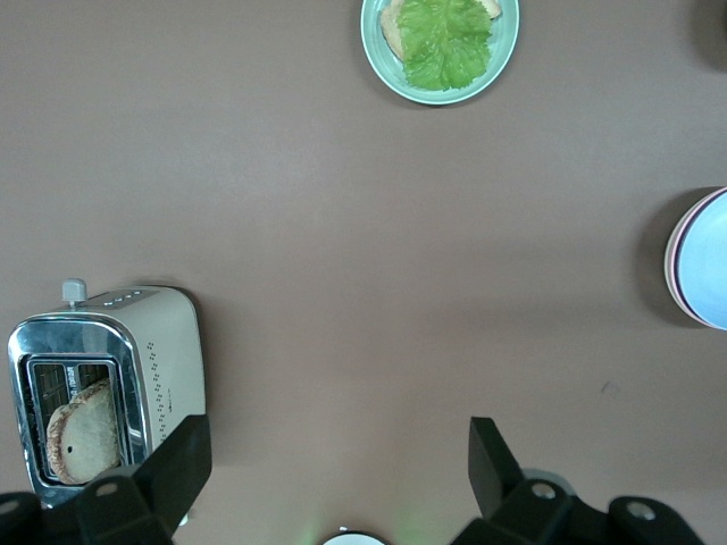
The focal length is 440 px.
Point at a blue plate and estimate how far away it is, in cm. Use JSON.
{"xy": [710, 261], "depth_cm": 58.7}
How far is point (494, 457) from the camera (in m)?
0.122
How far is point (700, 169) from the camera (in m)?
0.585
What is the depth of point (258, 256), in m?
0.630
